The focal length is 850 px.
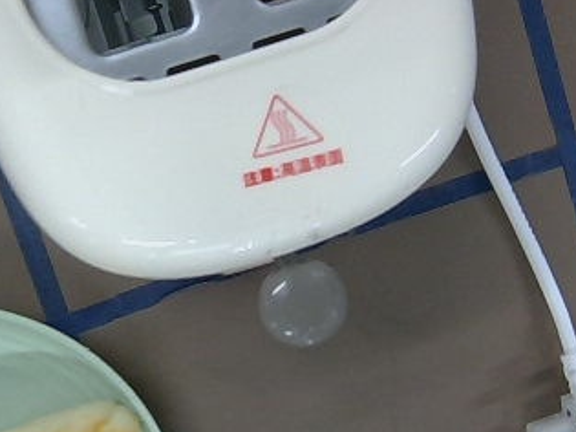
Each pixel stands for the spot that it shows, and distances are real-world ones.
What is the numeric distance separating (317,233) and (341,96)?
0.04 metres

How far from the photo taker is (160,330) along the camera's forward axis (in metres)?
0.36

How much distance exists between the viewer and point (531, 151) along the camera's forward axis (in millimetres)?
387

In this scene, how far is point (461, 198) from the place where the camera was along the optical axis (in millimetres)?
383

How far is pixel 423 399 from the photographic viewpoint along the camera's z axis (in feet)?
1.26

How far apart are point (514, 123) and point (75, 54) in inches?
9.33

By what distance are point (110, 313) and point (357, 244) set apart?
4.41 inches

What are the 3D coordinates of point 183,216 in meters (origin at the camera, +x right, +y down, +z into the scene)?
(-0.026, 0.000, 0.206)

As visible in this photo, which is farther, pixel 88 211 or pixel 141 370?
pixel 141 370

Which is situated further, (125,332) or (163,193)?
(125,332)

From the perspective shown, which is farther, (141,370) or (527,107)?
(527,107)

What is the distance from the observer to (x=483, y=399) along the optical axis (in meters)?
0.39

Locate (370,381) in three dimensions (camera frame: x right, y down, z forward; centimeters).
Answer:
(3.7, 7.5, 38.0)

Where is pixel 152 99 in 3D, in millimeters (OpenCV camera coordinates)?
(-32, -28, 203)

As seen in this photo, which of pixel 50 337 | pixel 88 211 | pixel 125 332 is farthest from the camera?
pixel 125 332

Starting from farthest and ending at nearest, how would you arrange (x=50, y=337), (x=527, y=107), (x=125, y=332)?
(x=527, y=107) → (x=125, y=332) → (x=50, y=337)

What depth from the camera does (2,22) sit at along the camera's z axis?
0.642ft

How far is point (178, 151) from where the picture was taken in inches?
8.03

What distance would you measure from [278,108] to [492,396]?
0.23 meters

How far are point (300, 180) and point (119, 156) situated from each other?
44mm

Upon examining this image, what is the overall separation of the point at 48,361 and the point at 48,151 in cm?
17.3

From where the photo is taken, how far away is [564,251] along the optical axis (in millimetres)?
393

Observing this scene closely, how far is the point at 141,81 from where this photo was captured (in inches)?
8.03
